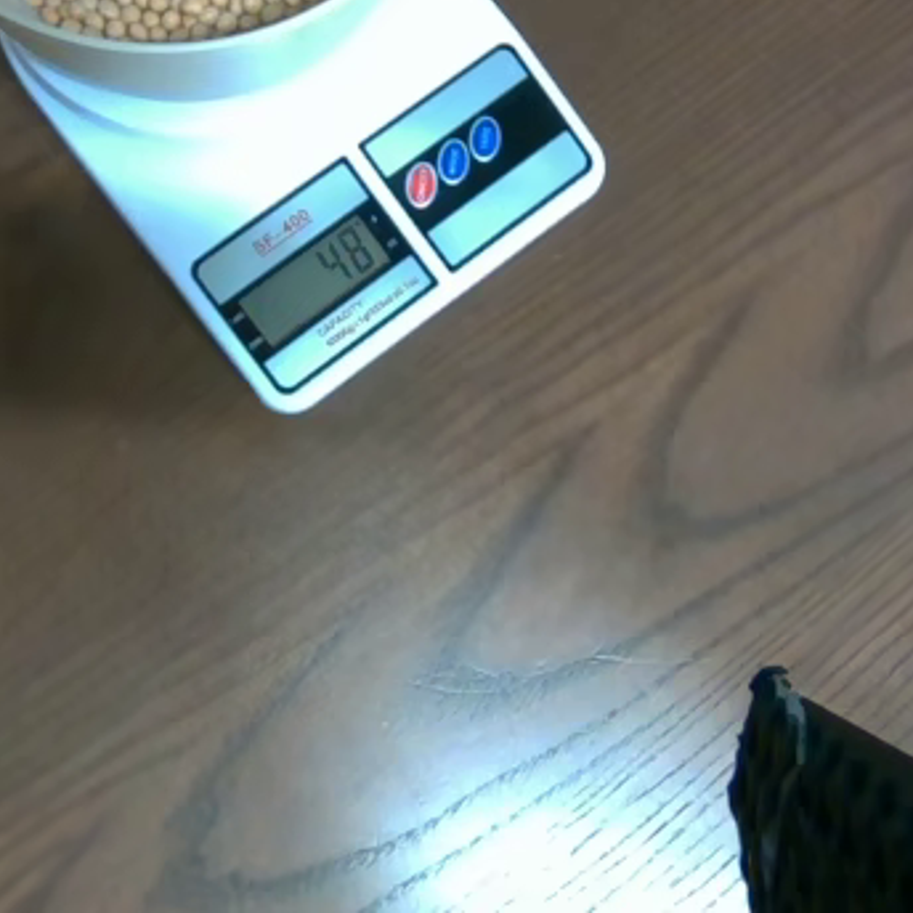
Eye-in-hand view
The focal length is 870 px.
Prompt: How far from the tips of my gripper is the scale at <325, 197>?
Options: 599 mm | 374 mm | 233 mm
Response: 233 mm

